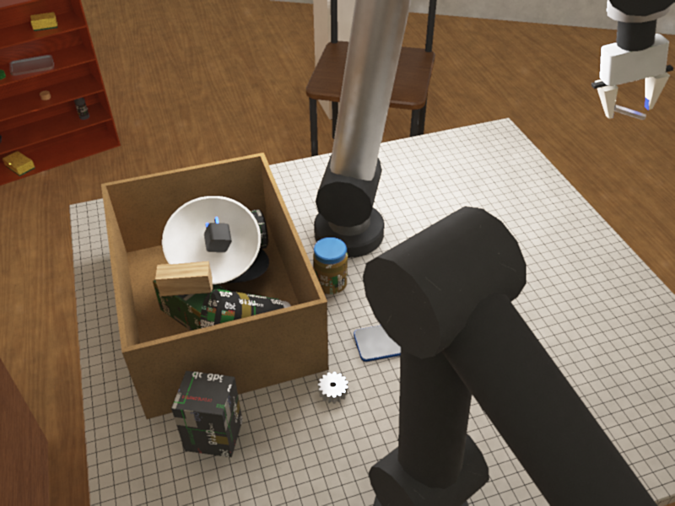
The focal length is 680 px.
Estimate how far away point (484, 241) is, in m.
0.593
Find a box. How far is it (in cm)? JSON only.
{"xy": [207, 413], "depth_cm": 93.5}
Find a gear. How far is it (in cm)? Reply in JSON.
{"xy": [332, 388], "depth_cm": 107.7}
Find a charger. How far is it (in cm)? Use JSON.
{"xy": [217, 237], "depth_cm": 115.0}
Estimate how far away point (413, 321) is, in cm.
59.1
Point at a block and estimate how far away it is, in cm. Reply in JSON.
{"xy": [184, 278], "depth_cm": 107.3}
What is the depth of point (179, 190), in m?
1.269
